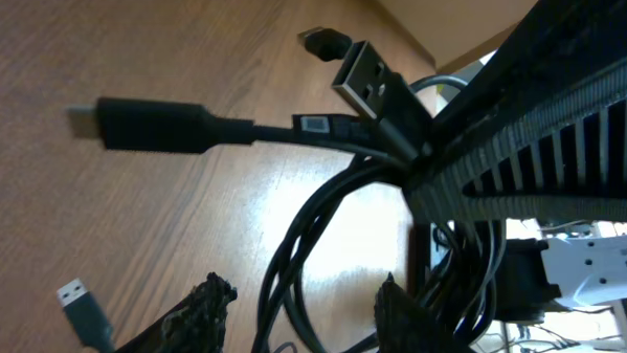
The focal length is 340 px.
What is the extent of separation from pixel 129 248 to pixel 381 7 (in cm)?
66.2

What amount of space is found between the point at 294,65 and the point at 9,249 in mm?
365

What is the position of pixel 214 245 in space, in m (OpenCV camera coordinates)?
(-0.092, 0.064, 0.312)

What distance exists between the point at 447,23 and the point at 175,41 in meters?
0.590

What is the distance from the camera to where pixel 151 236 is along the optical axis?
0.919ft

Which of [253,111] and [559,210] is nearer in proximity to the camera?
[559,210]

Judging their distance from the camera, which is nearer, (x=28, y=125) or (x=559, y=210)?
(x=559, y=210)

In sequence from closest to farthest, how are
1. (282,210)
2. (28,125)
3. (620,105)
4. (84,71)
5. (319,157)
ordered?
(620,105)
(28,125)
(84,71)
(282,210)
(319,157)

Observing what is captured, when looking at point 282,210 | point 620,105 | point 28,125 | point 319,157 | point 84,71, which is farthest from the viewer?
point 319,157

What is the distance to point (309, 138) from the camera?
9.2 centimetres

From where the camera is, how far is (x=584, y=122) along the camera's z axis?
0.265 ft

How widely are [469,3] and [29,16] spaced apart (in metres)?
0.711

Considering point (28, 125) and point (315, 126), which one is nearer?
point (315, 126)

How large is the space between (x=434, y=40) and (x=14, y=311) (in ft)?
2.665

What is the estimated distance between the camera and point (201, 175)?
32.7 centimetres

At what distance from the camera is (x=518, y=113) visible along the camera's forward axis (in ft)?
0.255

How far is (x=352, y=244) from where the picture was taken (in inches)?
16.71

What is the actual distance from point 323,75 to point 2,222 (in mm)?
400

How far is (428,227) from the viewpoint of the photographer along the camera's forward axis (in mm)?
504

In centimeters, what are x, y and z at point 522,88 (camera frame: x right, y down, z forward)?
(4.8, -2.0, 7.9)

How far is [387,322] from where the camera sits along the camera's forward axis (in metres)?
0.089

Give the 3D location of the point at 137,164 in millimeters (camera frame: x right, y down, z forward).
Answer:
(-153, -10, 292)

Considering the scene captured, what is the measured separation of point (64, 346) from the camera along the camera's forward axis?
0.223 meters
